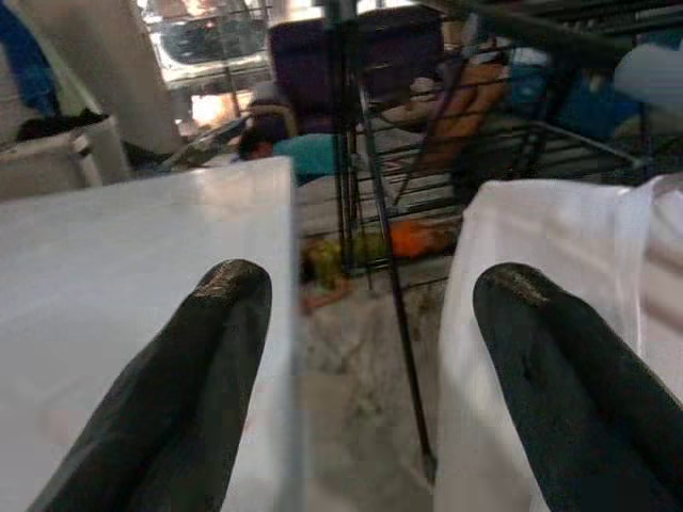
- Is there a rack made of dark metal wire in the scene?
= Yes, a rack made of dark metal wire is present.
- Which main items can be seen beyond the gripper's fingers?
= A white surface, a wire rack, white fabric and a dark chair.
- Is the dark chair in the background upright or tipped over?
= The dark chair is upright.
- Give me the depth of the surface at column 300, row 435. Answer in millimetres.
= 181
